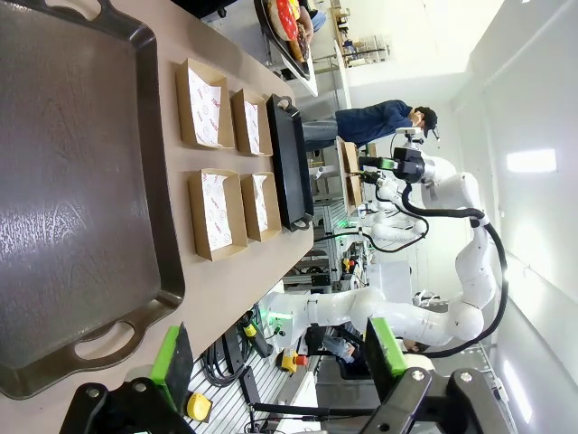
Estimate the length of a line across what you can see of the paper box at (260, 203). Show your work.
True size: about 15.0 cm
Opposite edges: (256, 173), (265, 240)
Size in pixels = sqrt((265 - 256)^2 + (240 - 173)^2) = 68 px
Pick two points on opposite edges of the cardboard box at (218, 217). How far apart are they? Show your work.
True size: about 15.4 cm
Opposite edges: (212, 169), (223, 257)
Size in pixels = sqrt((223 - 212)^2 + (257 - 169)^2) = 89 px
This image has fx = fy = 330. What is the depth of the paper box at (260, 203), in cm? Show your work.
Depth = focal length * true size / size in pixels = 330 * 15.0 / 68 = 72.8 cm
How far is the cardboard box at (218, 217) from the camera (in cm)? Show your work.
Depth = focal length * true size / size in pixels = 330 * 15.4 / 89 = 57.1 cm
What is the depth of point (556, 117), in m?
1.813
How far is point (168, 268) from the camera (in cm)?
41.1
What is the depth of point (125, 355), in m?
0.293
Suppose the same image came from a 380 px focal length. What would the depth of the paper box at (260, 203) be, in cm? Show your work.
Depth = focal length * true size / size in pixels = 380 * 15.0 / 68 = 83.8 cm
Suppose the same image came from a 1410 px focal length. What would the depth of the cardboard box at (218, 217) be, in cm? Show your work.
Depth = focal length * true size / size in pixels = 1410 * 15.4 / 89 = 244.0 cm
